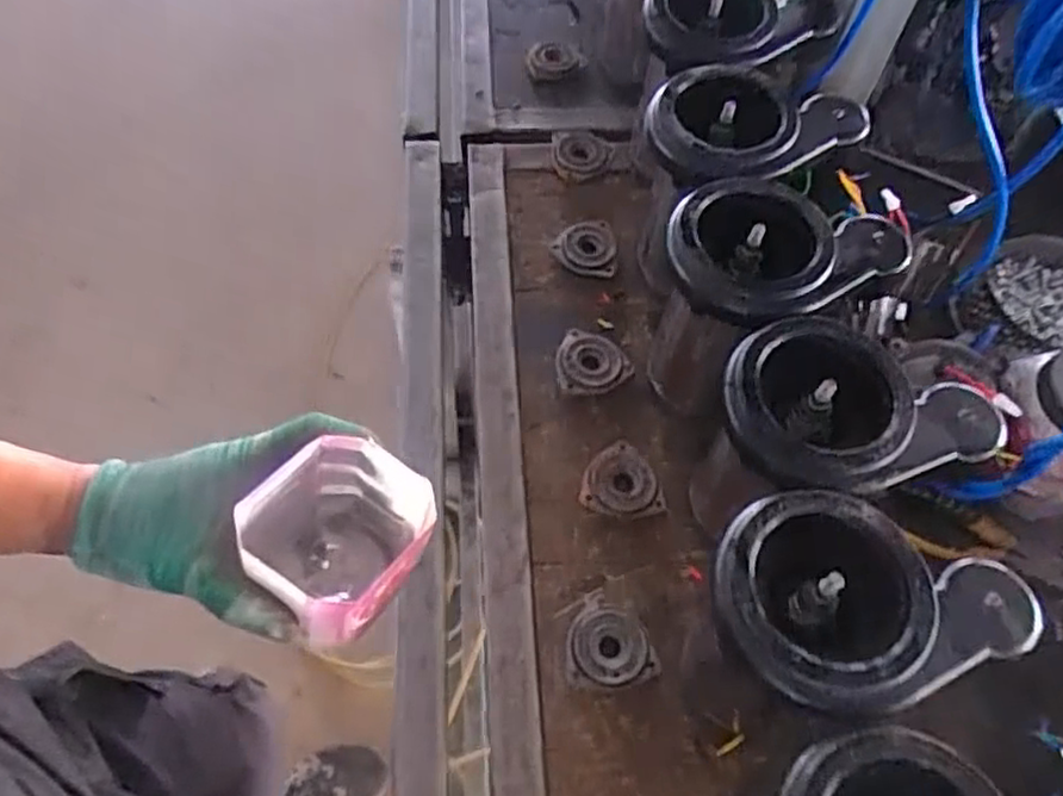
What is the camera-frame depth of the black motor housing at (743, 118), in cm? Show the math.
Opposite edges: (644, 133), (867, 109)
True span parallel to the image plane: about 18.1 cm
Apparent span = sqrt((867 - 644)^2 + (133 - 109)^2) = 224 px
Focal length: about 800 px
Depth = focal length * true span / apparent span = 800 * 18.1 / 224 = 64.6 cm
